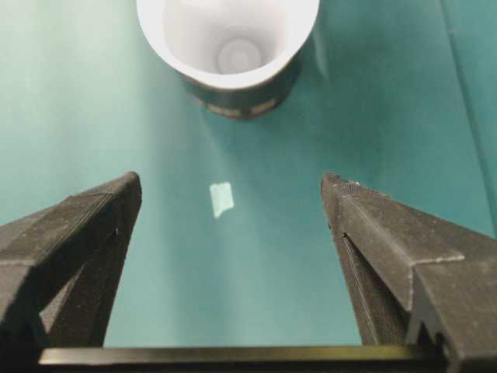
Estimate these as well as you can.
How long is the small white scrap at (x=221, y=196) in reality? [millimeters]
Around 17mm.
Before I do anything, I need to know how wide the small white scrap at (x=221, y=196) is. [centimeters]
Around 1.2cm.
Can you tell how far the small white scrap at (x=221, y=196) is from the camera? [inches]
Around 11.7in.
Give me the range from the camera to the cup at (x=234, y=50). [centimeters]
Around 29.5cm.
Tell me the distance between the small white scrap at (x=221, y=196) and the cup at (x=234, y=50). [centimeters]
Around 8.6cm.
